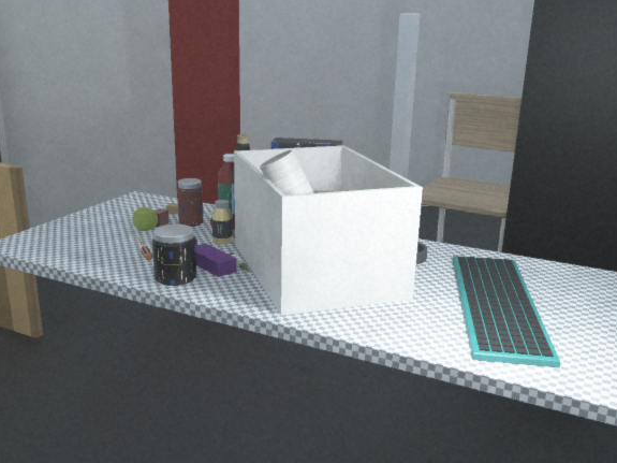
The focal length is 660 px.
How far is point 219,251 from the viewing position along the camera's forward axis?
1383 millimetres

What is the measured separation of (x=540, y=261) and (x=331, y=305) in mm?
538

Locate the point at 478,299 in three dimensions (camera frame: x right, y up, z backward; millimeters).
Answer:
(313, -125, -1231)

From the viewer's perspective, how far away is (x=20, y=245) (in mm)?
1480

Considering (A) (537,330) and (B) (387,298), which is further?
(B) (387,298)

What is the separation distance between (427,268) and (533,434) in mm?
907

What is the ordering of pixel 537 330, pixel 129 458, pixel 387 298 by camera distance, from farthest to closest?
pixel 129 458 > pixel 387 298 > pixel 537 330

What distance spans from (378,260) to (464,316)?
18.2cm

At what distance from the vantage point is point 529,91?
2.24 metres

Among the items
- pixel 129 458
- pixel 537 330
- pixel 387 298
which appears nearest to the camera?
pixel 537 330

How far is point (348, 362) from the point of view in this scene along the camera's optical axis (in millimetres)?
2377

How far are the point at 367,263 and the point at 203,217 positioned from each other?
1.949 ft

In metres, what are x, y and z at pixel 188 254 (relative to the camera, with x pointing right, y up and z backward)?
(-0.235, -0.044, -1.276)

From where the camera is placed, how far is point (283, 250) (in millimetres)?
1139

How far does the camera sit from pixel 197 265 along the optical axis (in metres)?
1.39

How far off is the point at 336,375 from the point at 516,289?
1131mm

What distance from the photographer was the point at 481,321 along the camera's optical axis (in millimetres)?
1138

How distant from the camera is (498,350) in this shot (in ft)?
3.42

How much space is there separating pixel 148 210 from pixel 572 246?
150.4 centimetres

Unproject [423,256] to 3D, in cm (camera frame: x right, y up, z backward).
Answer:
(24.8, -5.4, -143.3)

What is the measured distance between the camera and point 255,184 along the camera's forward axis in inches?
50.31
